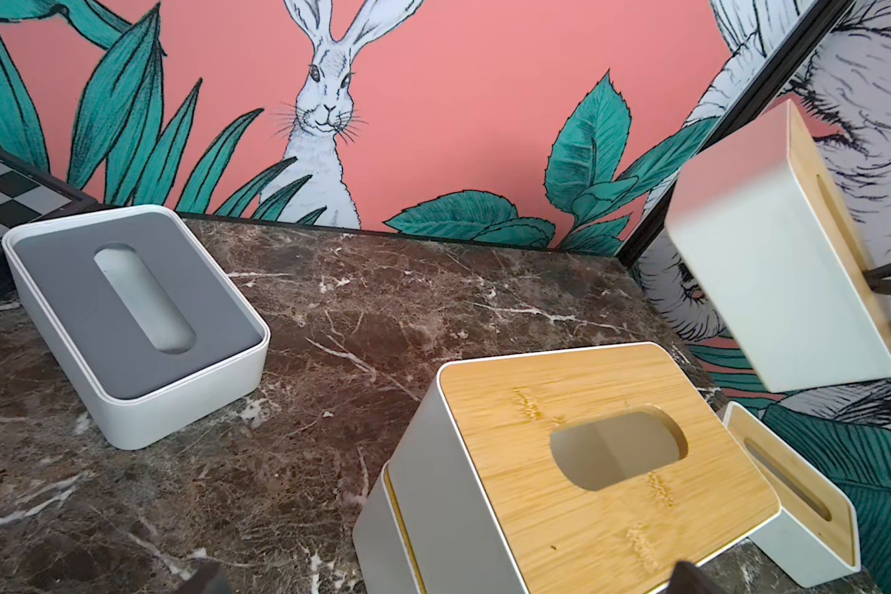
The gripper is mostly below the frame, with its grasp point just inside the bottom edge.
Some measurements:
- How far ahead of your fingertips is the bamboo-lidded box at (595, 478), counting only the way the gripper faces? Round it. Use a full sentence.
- The fingertips would draw level with the bamboo-lidded box at (595, 478) after a forward move of 5 inches.
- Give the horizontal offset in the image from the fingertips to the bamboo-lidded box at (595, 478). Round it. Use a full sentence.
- To line the gripper up with the bamboo-lidded box at (595, 478), it needs to move 3 inches to the right.
